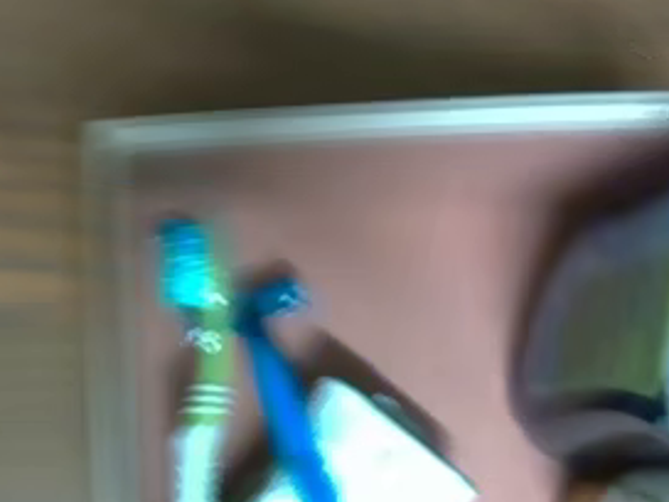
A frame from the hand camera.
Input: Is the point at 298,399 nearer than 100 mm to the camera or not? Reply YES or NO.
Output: NO
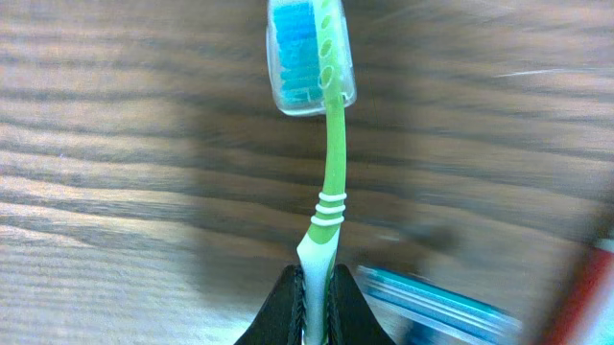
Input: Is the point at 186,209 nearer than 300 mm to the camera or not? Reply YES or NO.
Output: YES
